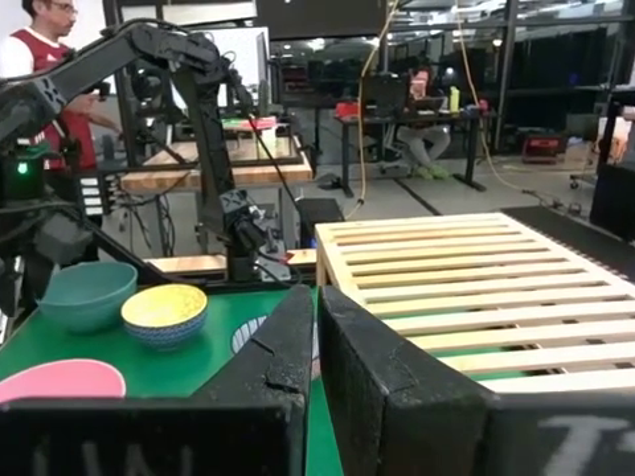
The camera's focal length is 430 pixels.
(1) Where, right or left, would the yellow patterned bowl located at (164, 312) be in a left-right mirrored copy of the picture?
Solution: right
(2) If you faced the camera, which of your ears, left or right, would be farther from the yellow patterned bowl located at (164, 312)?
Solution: left
